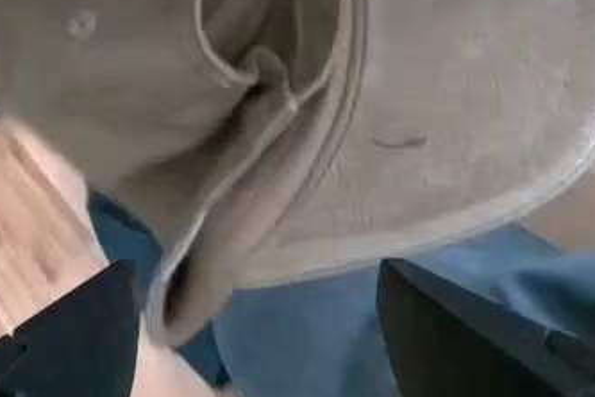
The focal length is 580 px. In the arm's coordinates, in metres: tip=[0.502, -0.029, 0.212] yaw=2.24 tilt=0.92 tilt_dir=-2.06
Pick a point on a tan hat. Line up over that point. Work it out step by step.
Tan hat: pixel (349, 72)
Where the gripper would land: (438, 393)
Error right in the picture ≈ 0.012 m (measured in the arm's xy plane; from this camera angle, the point appears left of the landing spot)
Error up in the picture ≈ 0.072 m
Picture right, in the arm's axes = (cos(yaw), sin(yaw)) = (cos(2.24), sin(2.24)) = (-0.620, 0.784)
Picture up, in the arm's axes = (-sin(yaw), cos(yaw)) = (-0.784, -0.620)
Move = error right × picture right + error up × picture up = 0.012 × (-0.620, 0.784) + 0.072 × (-0.784, -0.620) = (-0.064, -0.035) m
Goal = tip + move = (0.502, -0.029) + (-0.064, -0.035) = (0.438, -0.064) m
Distance to move = √((-0.064)² + (-0.035)²) = 0.073 m
Already lined up (within 0.02 m)? 0.073 ≥ 0.02, so no
